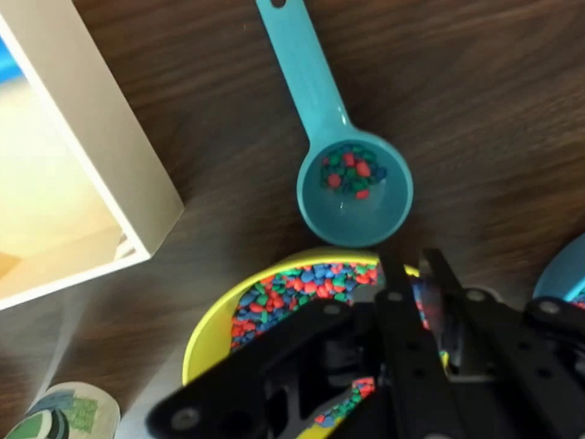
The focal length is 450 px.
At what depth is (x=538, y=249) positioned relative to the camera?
27.9 cm

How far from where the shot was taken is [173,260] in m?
0.301

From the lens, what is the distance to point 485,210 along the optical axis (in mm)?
270

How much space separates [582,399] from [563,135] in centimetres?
21.7

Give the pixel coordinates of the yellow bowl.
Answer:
(281, 313)

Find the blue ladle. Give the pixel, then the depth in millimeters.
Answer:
(353, 188), 257 millimeters

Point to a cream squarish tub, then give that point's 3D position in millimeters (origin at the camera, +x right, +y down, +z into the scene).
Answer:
[49, 183], at (-144, -21, 281)

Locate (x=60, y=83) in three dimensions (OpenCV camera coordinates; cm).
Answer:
(-10.0, -5.9, 20.4)

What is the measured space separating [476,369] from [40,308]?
0.312 metres

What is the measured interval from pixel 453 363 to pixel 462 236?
16.8cm

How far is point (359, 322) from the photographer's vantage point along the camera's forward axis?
0.123 m

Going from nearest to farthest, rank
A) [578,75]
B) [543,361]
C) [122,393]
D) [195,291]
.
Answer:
[543,361] < [578,75] < [195,291] < [122,393]

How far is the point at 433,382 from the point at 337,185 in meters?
0.180

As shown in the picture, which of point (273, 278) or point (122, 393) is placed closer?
point (273, 278)

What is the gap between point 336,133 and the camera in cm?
22.3

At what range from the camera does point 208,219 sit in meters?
0.286

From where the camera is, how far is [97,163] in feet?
0.692

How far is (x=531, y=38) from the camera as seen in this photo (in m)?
0.227

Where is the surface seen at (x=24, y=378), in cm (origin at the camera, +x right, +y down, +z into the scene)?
(-20.2, 12.1, 35.7)

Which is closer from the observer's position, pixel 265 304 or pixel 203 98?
pixel 203 98
